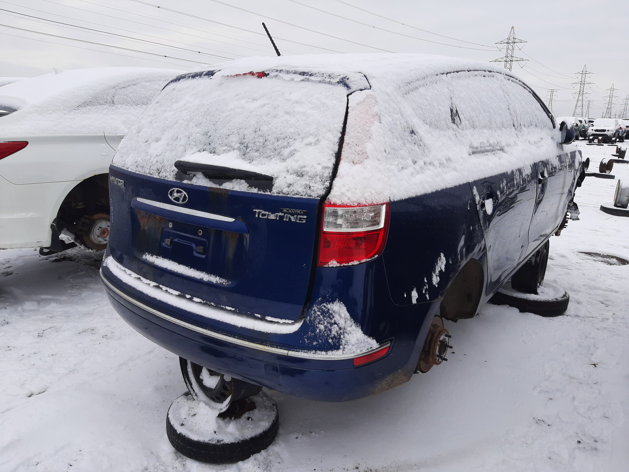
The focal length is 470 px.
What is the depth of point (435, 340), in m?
2.014
